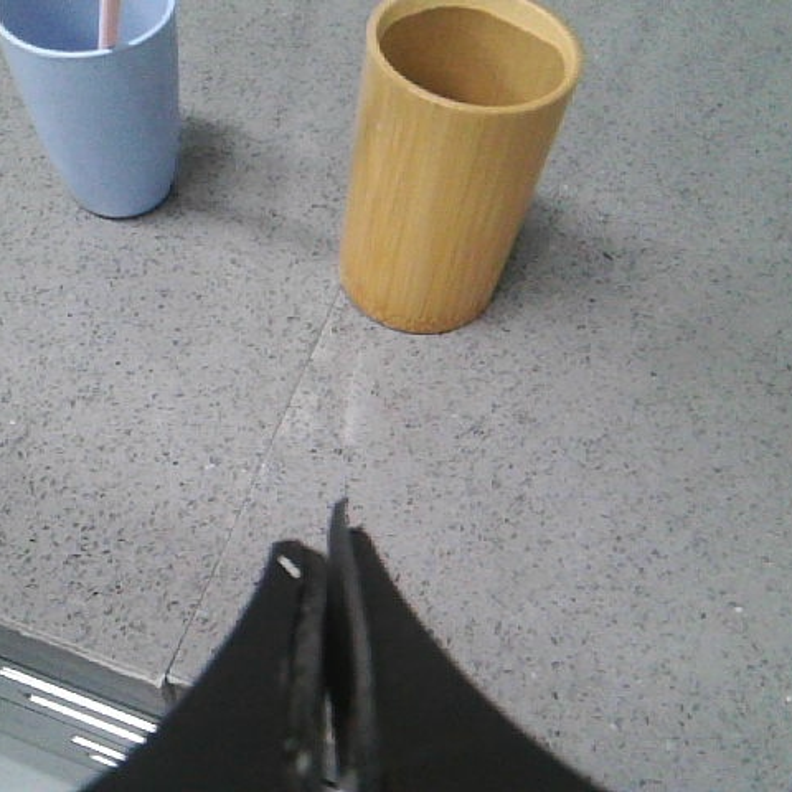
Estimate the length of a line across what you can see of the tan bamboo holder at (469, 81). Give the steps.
True size ≈ 7.5 cm
Opposite edges: (354, 152), (539, 174)
Size in pixels = √((539 - 354)² + (174 - 152)²) = 186 px
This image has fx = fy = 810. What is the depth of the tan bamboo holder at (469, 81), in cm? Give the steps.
Depth = focal length · true size / size in pixels = 810 · 7.5 / 186 = 32.7 cm
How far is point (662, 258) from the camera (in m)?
0.43
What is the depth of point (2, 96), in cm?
47.8
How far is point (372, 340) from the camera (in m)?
0.39
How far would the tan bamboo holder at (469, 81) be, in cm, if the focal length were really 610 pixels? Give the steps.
Depth = focal length · true size / size in pixels = 610 · 7.5 / 186 = 24.6 cm
